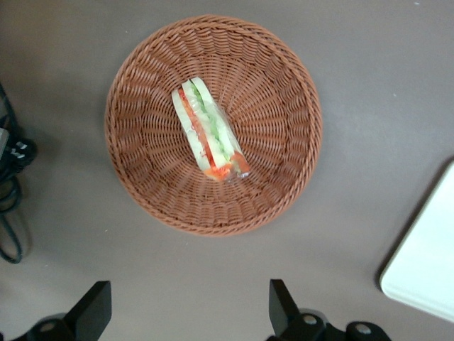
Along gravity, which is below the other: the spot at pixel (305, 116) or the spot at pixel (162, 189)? spot at pixel (162, 189)
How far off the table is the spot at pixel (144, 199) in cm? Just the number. 5.4
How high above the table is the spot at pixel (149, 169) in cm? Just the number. 1.7
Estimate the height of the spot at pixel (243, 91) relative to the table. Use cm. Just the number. 1.6
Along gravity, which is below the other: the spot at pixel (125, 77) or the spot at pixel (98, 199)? spot at pixel (98, 199)
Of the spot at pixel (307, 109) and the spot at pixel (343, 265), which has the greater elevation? spot at pixel (307, 109)
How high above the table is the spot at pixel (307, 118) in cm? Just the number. 5.3
